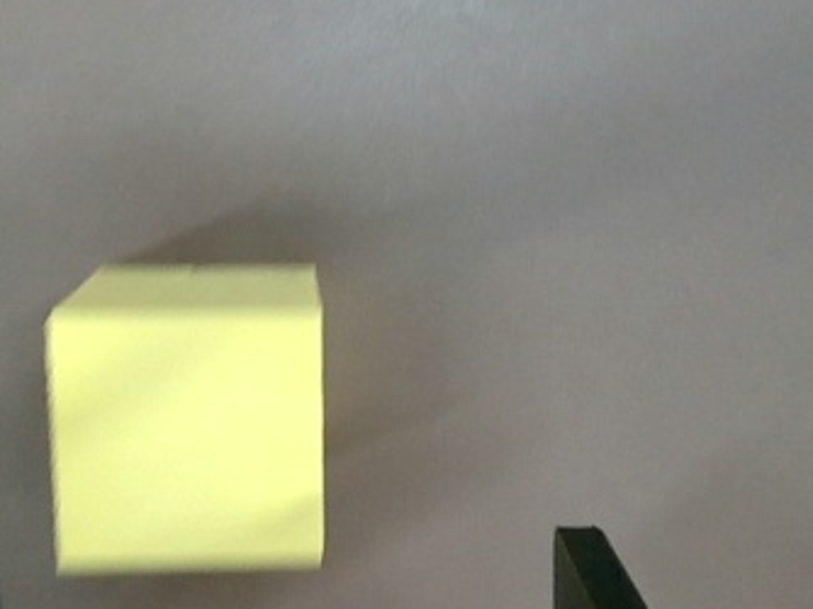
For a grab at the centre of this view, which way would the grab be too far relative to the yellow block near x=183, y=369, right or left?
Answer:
right
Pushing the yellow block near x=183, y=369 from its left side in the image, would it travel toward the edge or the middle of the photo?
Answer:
the middle
